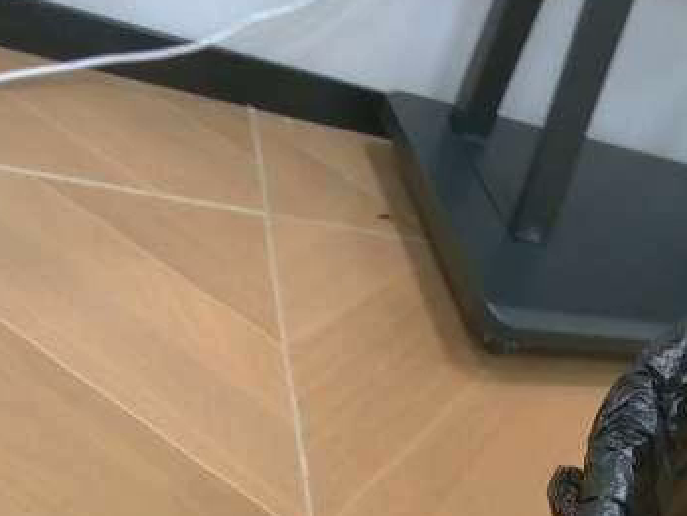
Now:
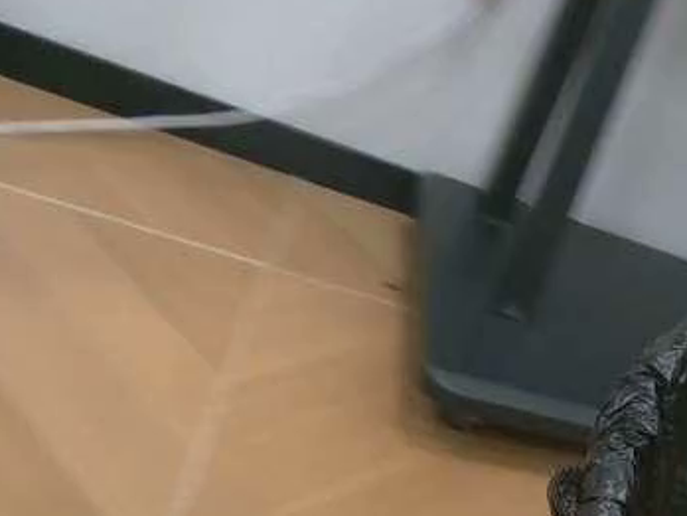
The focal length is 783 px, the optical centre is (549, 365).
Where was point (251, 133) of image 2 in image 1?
[191, 63]
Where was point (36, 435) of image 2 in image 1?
[151, 436]
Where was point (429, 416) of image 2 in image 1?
[473, 346]
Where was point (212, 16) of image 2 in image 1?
out of view
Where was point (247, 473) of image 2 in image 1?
[347, 434]
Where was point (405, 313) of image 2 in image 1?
[409, 243]
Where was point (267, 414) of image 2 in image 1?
[337, 372]
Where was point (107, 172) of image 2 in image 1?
[66, 131]
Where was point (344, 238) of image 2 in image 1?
[321, 170]
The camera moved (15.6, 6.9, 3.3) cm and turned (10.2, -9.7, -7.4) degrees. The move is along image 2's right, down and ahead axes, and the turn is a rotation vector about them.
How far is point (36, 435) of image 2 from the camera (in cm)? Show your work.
In image 1: (151, 436)
Lens distortion: small
Corrected for the turn = (151, 436) rotated by (-10.2, 9.7, 7.4) degrees = (284, 528)
Parallax in x = 284 - 36 = 248 px
Pixels from centre = 284 - 549 = -265 px
Depth = (focal length · move right - pixels from centre · move ahead) / parallax = (783 · 15.6 - (-265) · 3.3) / 248 = (12214.8 - (-874.5)) / 248 = 13089.3 / 248 = 52.8 cm
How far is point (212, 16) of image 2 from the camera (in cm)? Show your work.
In image 1: out of view, so can't triangulate
Depth by eye ≈ 86.8 cm
